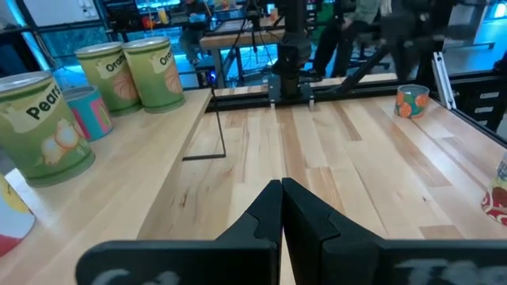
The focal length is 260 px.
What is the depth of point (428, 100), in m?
0.666
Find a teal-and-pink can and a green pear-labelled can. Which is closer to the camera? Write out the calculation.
Teal-and-pink can: pixel (83, 98), depth ≈ 31.4 cm
Green pear-labelled can: pixel (148, 52), depth ≈ 34.9 cm
Comparison: 31.4 < 34.9
Closer to the camera: teal-and-pink can
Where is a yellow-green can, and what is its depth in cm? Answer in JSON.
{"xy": [103, 60], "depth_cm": 35.9}
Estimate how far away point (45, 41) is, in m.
3.698
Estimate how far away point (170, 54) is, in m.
0.375
